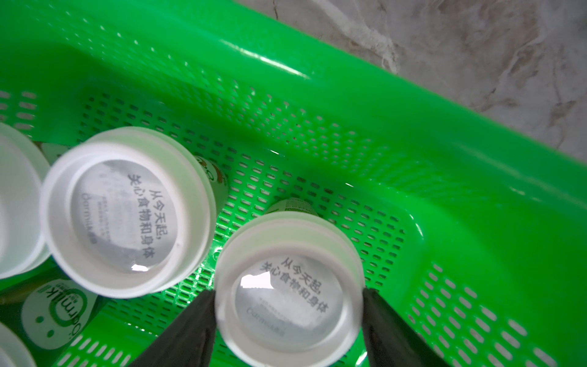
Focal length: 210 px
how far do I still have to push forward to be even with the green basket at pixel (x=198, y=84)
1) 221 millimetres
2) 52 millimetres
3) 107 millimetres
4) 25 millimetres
2)
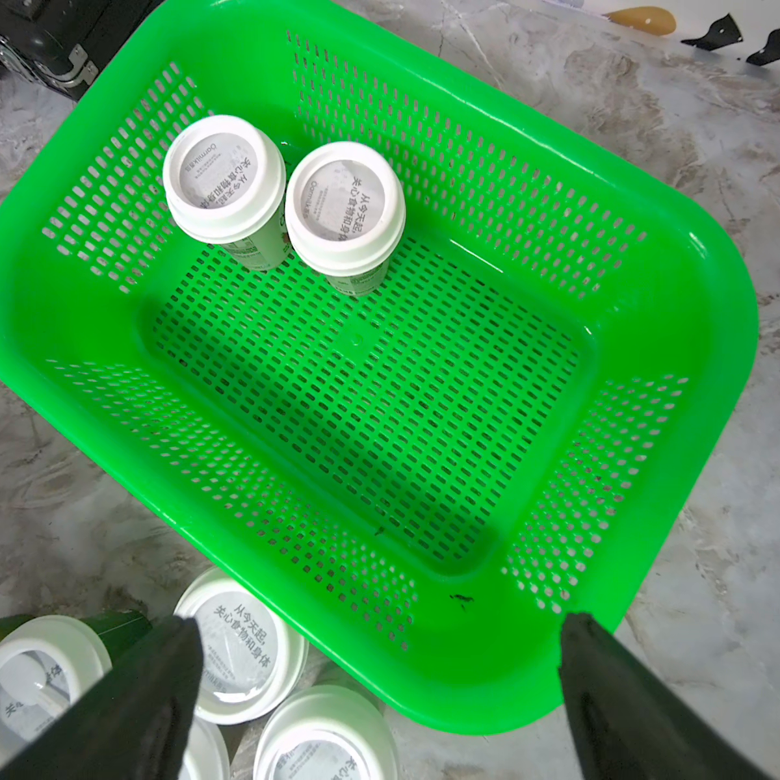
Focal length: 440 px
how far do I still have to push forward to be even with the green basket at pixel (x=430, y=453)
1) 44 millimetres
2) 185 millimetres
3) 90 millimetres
2)
